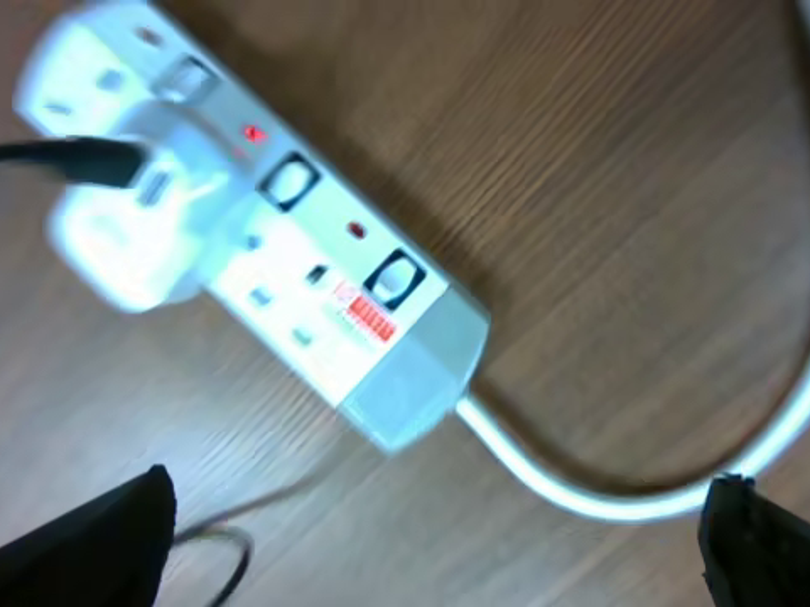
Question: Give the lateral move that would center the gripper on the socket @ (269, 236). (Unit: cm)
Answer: left: 6.7

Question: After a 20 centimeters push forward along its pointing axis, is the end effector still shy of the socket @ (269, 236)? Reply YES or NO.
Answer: NO

